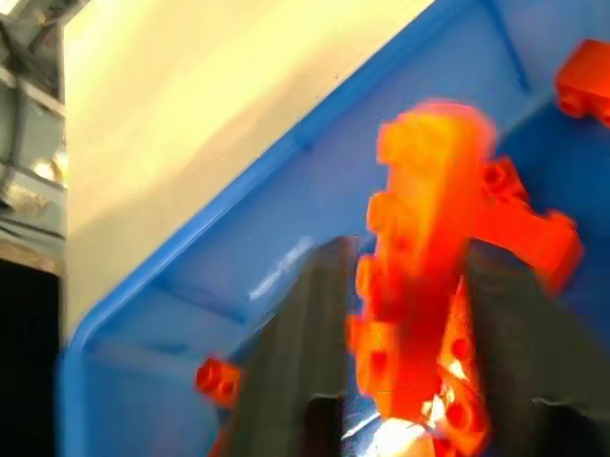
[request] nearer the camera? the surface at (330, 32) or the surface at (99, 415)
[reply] The surface at (99, 415).
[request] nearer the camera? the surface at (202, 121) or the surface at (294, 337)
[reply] The surface at (294, 337).
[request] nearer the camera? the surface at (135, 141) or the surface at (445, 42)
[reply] The surface at (445, 42).
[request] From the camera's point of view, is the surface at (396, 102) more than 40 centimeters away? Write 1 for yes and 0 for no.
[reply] 0
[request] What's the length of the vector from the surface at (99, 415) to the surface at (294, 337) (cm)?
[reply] 12.4 centimeters.
